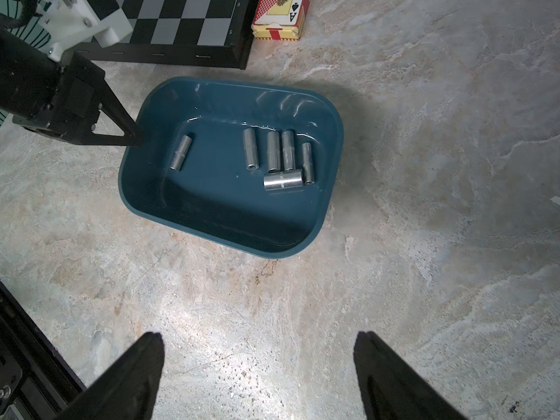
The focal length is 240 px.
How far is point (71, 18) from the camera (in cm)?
23.4
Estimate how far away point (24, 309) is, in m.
0.368
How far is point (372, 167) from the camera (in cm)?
27.2
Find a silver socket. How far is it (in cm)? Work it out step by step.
Position in the image: (274, 136)
Edge pixels: (274, 131), (274, 172)
Apparent size = 172 - 131 = 41 px
True size ~ 5.0 cm
Depth = focal length * true size / apparent size = 240 * 5.0 / 41 = 29.3 cm
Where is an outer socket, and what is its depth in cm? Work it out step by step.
Position in the image: (249, 134)
Edge pixels: (248, 128), (253, 170)
Apparent size = sqrt((253 - 248)**2 + (170 - 128)**2) = 42 px
True size ~ 5.1 cm
Depth = focal length * true size / apparent size = 240 * 5.1 / 42 = 29.1 cm
